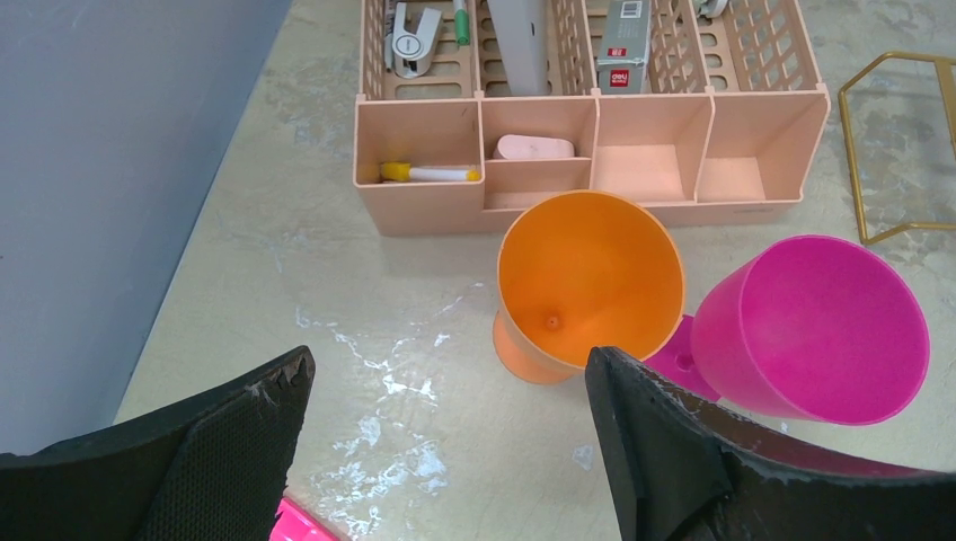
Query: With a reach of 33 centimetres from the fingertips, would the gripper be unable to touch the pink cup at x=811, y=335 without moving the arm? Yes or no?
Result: no
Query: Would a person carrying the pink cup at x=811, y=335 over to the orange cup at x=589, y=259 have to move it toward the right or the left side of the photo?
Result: left
